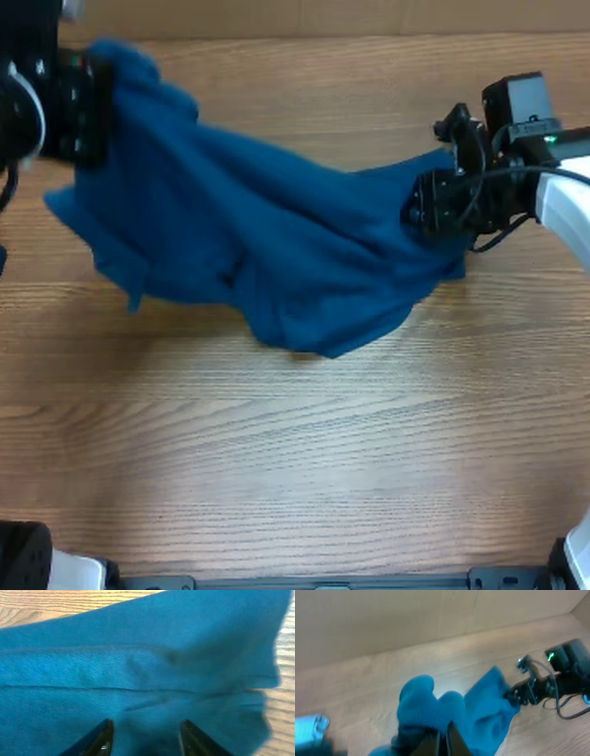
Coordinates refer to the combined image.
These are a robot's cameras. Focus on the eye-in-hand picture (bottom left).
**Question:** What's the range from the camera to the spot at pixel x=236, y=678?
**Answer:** 142 millimetres

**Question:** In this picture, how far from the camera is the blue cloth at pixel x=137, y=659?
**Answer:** 165 millimetres

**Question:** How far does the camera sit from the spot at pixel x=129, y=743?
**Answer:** 168 millimetres

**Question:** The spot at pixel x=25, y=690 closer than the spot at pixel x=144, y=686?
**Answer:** no

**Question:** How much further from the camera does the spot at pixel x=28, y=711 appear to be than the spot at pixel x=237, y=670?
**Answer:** 56 millimetres

